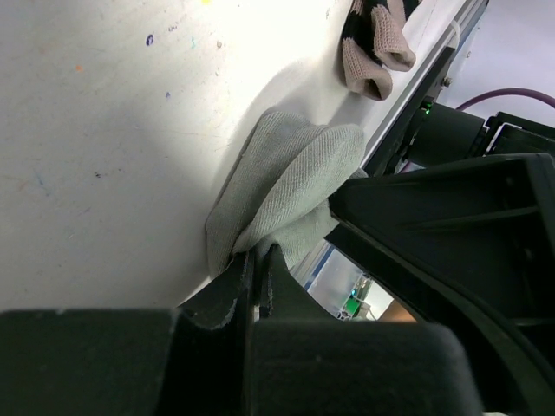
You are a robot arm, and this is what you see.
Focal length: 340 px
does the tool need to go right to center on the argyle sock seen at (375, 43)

Yep.

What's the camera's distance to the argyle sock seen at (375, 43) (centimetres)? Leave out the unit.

13.8

